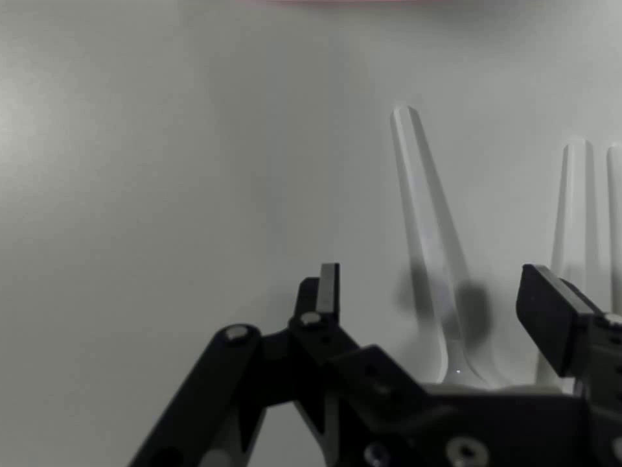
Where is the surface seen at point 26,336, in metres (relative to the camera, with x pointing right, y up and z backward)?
(-0.131, -0.048, -0.216)

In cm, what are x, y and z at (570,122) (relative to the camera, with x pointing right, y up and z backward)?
(10.0, 4.3, -16.4)

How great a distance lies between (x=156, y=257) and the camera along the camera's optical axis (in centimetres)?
20.0

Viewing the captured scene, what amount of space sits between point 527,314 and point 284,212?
0.102 metres

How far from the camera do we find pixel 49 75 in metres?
0.198

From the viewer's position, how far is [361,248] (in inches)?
7.24

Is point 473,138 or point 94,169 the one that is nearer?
point 473,138

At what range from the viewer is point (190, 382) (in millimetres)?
97

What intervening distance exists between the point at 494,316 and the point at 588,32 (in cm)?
11.5

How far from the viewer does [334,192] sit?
0.601ft

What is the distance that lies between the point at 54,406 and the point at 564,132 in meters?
0.254

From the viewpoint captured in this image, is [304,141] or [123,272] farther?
[123,272]

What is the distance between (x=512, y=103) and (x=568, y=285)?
7.3 cm

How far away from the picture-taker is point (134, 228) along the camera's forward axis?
7.88 inches

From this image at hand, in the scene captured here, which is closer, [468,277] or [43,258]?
[468,277]

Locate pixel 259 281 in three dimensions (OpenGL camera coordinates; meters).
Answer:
(-0.022, -0.020, -0.193)

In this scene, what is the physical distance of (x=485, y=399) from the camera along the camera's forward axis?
8.4cm

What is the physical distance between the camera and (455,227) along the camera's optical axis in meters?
0.176

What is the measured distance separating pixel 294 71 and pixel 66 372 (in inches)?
6.75

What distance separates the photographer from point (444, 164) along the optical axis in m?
0.174

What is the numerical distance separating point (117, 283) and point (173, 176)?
0.181ft
